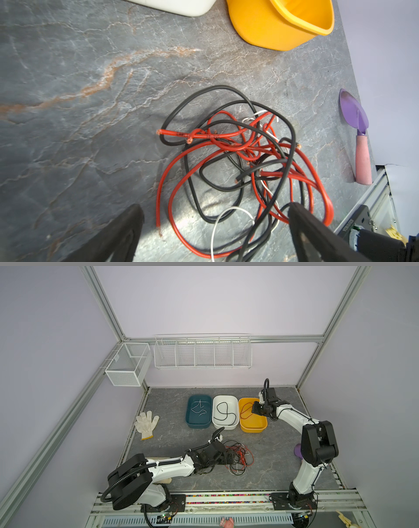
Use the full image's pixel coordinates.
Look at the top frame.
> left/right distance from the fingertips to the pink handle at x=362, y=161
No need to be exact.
Close to 33 cm right.
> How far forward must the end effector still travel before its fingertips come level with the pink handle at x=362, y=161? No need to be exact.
19 cm along the approach axis.
